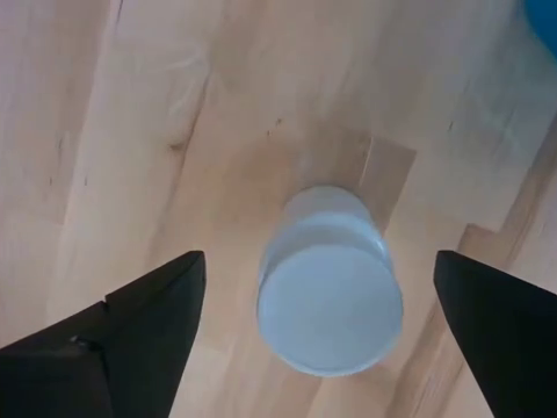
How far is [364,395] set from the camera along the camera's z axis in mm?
170

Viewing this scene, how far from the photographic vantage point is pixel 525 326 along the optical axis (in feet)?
0.235

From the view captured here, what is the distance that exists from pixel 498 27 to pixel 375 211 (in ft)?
0.266

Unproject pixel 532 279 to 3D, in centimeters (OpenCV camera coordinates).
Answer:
(10.5, 2.9, 15.1)

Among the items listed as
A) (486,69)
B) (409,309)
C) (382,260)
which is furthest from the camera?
(409,309)

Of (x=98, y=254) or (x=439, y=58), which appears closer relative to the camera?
(x=439, y=58)

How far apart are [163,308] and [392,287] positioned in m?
0.051

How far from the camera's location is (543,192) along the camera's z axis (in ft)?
0.470

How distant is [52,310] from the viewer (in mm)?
179

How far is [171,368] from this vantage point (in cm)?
8.4

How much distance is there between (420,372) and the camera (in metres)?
0.165

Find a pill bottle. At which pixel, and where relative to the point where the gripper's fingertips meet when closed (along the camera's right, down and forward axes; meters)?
(330, 282), offset (-0.003, -0.001, -0.021)

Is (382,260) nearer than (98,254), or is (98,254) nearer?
(382,260)

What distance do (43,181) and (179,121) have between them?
0.067 meters

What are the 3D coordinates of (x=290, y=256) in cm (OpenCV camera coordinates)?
(0.3, 1.1, 8.9)

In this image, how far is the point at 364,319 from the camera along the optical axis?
0.089m

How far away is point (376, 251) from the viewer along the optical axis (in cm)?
9.2

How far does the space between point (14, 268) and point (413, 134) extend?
0.185 meters
